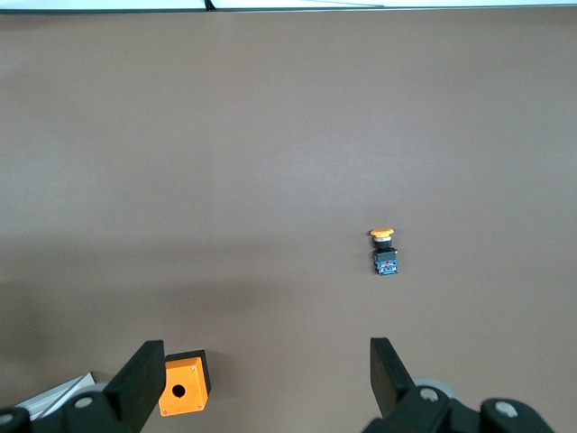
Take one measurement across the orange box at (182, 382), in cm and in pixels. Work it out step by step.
Real size ≈ 9.8 cm
Endpoints: (177, 353), (187, 412)
Size in the image = √((187 - 177)² + (412 - 353)²) = 60 px
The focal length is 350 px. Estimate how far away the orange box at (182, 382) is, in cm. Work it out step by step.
Distance = focal length · real size / size in the image = 350 · 9.8 / 60 = 57.2 cm
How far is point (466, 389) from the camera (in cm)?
64.2
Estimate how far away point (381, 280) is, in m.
0.630
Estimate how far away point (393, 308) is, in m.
0.632
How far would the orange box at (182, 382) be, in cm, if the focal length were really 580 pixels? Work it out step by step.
Distance = focal length · real size / size in the image = 580 · 9.8 / 60 = 94.7 cm
